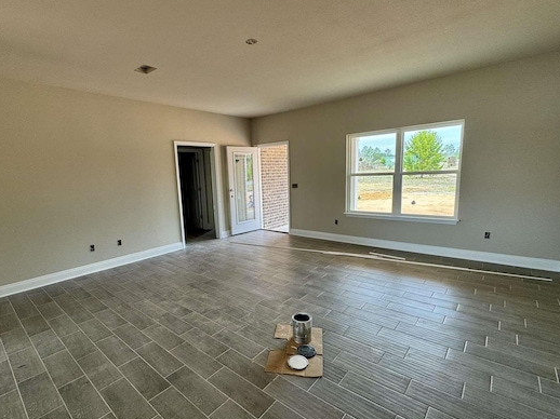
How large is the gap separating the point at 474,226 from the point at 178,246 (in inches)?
201

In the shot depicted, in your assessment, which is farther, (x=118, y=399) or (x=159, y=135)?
(x=159, y=135)

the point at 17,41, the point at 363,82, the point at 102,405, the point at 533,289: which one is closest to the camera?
the point at 102,405

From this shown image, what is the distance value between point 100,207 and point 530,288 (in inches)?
234

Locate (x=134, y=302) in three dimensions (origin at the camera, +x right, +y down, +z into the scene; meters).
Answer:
(-1.77, 1.13, 3.11)

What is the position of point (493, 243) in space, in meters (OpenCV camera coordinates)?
(3.07, 0.51, 4.29)

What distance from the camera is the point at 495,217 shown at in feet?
13.9

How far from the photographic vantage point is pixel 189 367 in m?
2.03

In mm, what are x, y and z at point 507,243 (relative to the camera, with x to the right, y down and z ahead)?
(3189, 495, 4189)

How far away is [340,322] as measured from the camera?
2694mm

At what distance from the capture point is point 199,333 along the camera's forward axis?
2497 mm

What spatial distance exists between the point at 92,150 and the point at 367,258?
4.75 metres

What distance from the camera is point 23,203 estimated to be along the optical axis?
11.1 feet

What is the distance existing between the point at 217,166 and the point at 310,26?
404 centimetres

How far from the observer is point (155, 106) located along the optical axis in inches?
192

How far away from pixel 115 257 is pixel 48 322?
6.00ft

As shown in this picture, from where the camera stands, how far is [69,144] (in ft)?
12.5

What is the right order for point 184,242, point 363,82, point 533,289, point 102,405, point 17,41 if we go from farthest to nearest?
1. point 184,242
2. point 363,82
3. point 533,289
4. point 17,41
5. point 102,405

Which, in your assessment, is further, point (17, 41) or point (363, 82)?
point (363, 82)

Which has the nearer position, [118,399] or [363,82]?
[118,399]

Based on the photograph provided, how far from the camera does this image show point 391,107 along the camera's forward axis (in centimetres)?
489

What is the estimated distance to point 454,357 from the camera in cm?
222

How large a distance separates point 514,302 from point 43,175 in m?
5.99
